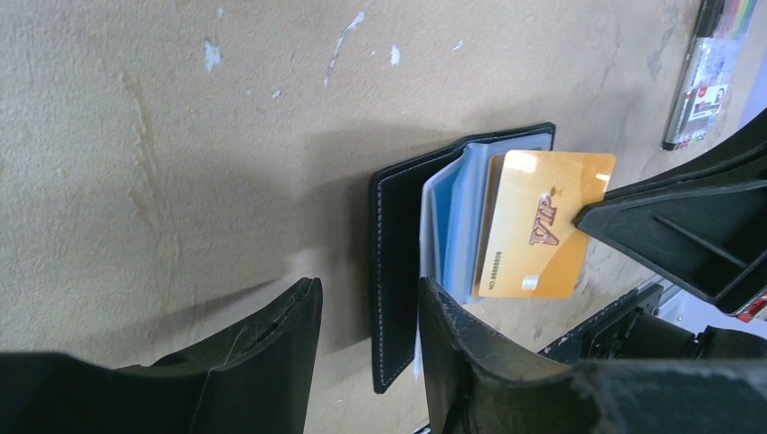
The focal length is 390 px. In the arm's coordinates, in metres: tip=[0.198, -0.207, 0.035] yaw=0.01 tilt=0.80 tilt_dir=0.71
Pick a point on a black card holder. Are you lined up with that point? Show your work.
Black card holder: at (398, 181)
Where the gripper would land if lowered straight down: (330, 260)
Gap right in the picture ≈ 0.025 m
Gap up in the picture ≈ 0.035 m
Picture right, in the arm's axes = (cos(yaw), sin(yaw)) = (cos(0.01), sin(0.01)) = (1.000, 0.010)
Picture up, in the arm's axes = (-sin(yaw), cos(yaw)) = (-0.010, 1.000)
Move = gap right * picture right + gap up * picture up = 0.025 * (1.000, 0.010) + 0.035 * (-0.010, 1.000) = (0.025, 0.035) m
Goal = tip + move = (0.198, -0.207) + (0.025, 0.035) = (0.223, -0.172) m
Length of the move = sqrt(0.025^2 + 0.035^2) = 0.043 m
Lined up (within 0.02 m)? 0.043 >= 0.02, so no
